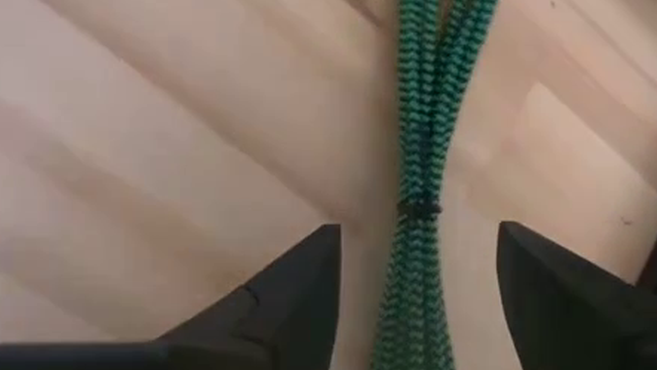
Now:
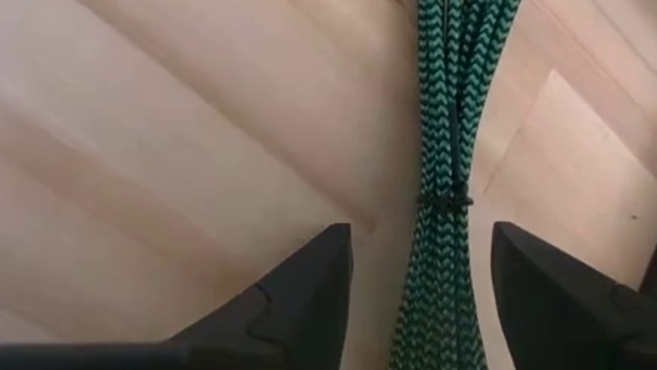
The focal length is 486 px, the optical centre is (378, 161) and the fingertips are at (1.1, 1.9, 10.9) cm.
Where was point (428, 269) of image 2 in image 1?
[402, 270]
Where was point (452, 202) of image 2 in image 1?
[422, 210]
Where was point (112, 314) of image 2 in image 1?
[131, 303]
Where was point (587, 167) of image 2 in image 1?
[577, 174]
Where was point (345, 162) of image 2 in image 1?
[331, 171]
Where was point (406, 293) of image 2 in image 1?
[385, 289]
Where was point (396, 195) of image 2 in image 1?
[379, 200]
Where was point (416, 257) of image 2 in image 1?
[394, 259]
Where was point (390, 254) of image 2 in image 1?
[374, 253]
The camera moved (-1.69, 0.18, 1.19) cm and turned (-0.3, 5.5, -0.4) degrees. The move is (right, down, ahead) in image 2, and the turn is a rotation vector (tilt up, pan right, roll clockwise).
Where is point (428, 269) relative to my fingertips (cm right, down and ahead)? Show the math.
Match in image 1: (402, 270)
Lens distortion: small
Corrected for the turn = (402, 270) rotated by (0.3, -5.5, 0.4) degrees = (355, 267)
Parallax in x = 355 - 428 = -73 px
Pixels from centre = 355 - 378 = -23 px
Depth = (focal length * move right - pixels from centre * move ahead) / parallax = (486 * (-1.69) - (-23) * 1.19) / (-73) = (-821.34 - (-27.37)) / (-73) = -793.97 / (-73) = 10.9 cm
Right of the camera = (x - centre x) * depth / focal length = (428 - 378) * 10.9 / 486 = 1.1 cm
Down from the camera = (y - centre y) * depth / focal length = (269 - 161) * 10.9 / 486 = 2.4 cm
Offset = (right, down, depth) - fingertips = (1.1, 2.4, 10.9) - (1.1, 1.9, 10.9) = (0.0, 0.5, 0.0) cm
Between the fingers? yes
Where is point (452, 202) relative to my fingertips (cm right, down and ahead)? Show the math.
Match in image 1: (422, 210)
Lens distortion: small
Corrected for the turn = (422, 210) rotated by (0.3, -5.5, 0.4) degrees = (375, 207)
Parallax in x = 375 - 452 = -77 px
Pixels from centre = 375 - 378 = -3 px
Depth = (focal length * move right - pixels from centre * move ahead) / parallax = (486 * (-1.69) - (-3) * 1.19) / (-77) = (-821.34 - (-3.57)) / (-77) = -817.77 / (-77) = 10.6 cm
Right of the camera = (x - centre x) * depth / focal length = (452 - 378) * 10.6 / 486 = 1.6 cm
Down from the camera = (y - centre y) * depth / focal length = (202 - 161) * 10.6 / 486 = 0.9 cm
Offset = (right, down, depth) - fingertips = (1.6, 0.9, 10.6) - (1.1, 1.9, 10.9) = (0.5, -1.0, -0.3) cm
Between the fingers? yes
